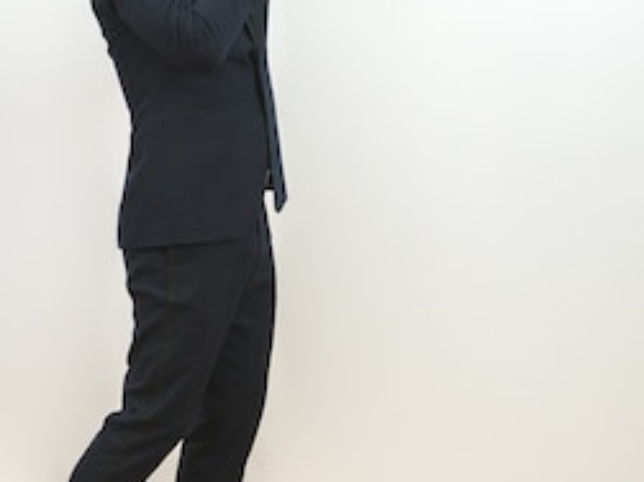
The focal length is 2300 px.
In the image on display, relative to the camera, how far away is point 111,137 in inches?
177

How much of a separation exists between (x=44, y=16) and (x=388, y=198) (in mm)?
765

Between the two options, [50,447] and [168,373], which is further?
[50,447]

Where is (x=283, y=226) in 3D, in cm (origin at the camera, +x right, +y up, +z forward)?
(-8, 3, 455)

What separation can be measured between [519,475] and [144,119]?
1456mm

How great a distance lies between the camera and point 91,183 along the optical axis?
4.50 meters

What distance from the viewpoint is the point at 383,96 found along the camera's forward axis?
4.52 meters

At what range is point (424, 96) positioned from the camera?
178 inches

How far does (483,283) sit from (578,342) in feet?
0.73

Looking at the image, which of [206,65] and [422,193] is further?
[422,193]

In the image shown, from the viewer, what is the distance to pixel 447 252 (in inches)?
180

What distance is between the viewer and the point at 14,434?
454 cm

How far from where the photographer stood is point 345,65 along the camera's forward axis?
4512 mm

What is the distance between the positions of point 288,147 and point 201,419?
1.05 m

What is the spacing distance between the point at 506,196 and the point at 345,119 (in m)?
0.35

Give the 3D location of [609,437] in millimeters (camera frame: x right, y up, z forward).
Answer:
(568, -389, 4618)

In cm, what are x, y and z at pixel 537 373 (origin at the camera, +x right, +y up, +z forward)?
(43, -26, 460)

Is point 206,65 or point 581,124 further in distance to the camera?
point 581,124

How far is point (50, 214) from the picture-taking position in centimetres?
450

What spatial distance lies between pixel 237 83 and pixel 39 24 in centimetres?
107

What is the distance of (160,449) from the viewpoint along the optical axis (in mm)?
3471
